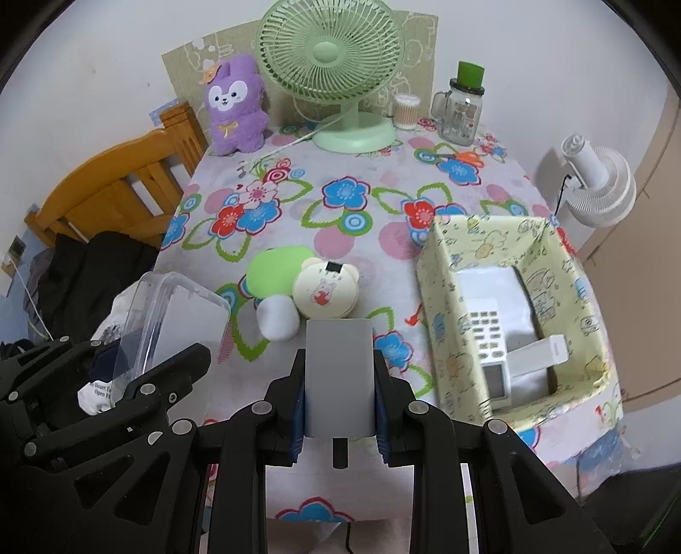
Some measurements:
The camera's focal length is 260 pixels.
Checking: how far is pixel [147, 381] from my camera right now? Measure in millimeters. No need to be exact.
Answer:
roughly 84 mm
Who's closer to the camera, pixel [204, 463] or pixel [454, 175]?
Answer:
pixel [204, 463]
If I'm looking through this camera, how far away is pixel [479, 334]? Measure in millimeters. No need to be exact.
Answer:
roughly 239 mm
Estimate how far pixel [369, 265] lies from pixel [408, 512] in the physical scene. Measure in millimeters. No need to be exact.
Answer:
roughly 290 mm
